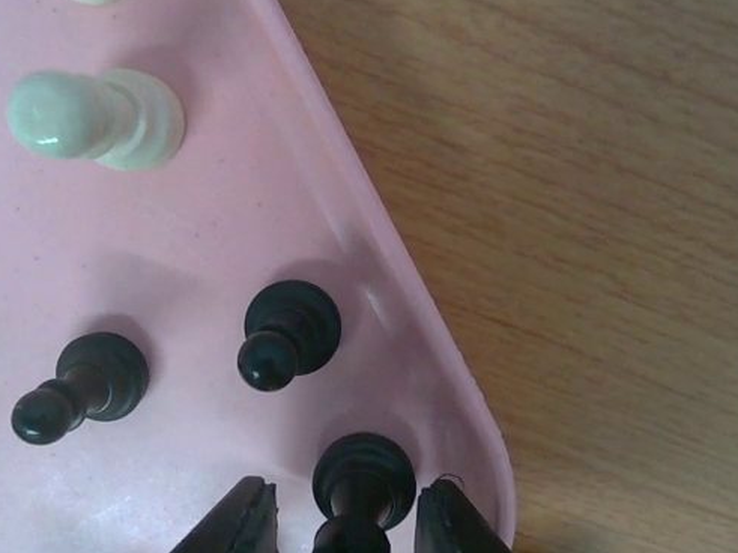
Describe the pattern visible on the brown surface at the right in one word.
woodgrain
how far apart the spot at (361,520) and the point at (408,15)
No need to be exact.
approximately 7 cm
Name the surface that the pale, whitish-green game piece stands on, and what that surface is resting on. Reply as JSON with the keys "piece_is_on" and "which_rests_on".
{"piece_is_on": "pink tray", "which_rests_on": "wooden table"}
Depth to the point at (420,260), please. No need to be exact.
approximately 10 cm
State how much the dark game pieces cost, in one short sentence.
I can't tell the price of the dark pieces from a photo.
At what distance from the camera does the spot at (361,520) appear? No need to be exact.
approximately 8 cm
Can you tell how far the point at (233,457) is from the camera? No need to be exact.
approximately 10 cm
